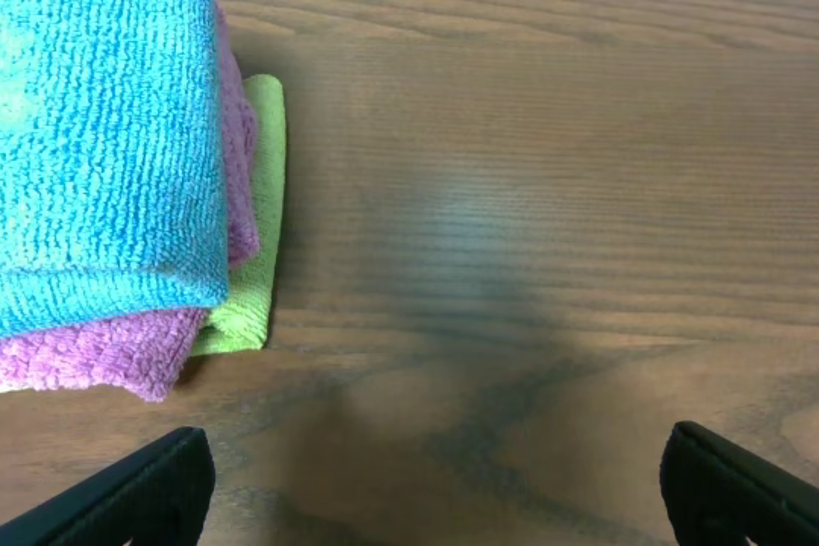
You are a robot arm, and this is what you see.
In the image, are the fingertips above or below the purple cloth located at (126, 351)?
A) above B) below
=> B
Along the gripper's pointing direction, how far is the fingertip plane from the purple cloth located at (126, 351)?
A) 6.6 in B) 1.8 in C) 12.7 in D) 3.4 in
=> B
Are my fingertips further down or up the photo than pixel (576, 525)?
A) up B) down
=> A
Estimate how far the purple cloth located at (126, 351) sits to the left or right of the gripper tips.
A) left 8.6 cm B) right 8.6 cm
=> A
